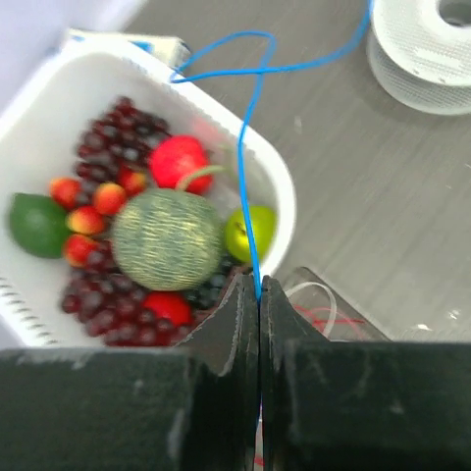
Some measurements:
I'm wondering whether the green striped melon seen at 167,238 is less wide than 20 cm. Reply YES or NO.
YES

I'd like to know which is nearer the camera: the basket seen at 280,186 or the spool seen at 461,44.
basket

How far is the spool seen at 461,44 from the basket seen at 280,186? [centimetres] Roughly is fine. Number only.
27

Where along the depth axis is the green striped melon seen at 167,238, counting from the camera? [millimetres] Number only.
380

